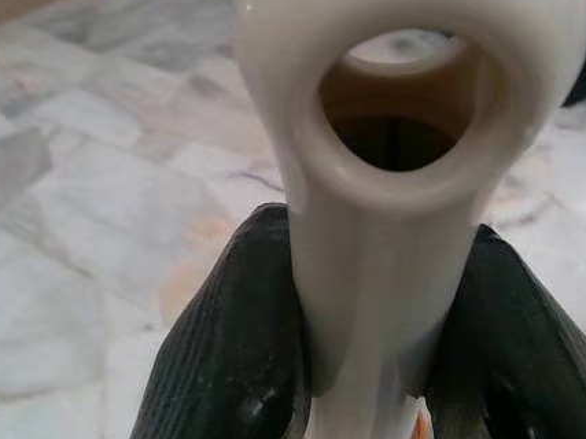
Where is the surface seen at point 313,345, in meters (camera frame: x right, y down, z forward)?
(0.003, 0.016, 0.073)

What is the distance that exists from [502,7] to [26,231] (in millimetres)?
1245

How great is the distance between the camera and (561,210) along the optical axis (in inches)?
41.56

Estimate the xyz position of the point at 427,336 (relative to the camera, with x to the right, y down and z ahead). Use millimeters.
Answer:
(18, 15, 73)

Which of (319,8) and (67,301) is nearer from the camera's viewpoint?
(319,8)

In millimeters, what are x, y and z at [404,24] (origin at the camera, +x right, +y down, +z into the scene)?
(12, -21, 58)

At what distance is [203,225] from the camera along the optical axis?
1.125 m

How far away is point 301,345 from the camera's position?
6.8 centimetres

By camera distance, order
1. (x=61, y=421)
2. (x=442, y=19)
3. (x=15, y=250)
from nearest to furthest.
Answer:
(x=442, y=19)
(x=61, y=421)
(x=15, y=250)

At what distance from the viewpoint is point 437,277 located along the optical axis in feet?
0.208

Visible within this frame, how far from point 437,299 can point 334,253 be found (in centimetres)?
1.6

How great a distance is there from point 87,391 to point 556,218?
88.4 cm

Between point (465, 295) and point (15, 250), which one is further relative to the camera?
point (15, 250)

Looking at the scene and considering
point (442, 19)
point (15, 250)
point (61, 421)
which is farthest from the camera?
point (15, 250)

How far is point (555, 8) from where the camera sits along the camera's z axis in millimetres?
60

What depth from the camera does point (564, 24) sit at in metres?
0.064

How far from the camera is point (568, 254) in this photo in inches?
38.89

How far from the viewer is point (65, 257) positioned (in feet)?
3.621

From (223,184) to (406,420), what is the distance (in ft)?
3.679

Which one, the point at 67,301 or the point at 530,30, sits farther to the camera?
the point at 67,301

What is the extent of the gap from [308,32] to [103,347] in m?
0.986

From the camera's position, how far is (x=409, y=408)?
0.090m

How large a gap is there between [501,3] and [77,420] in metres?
0.968
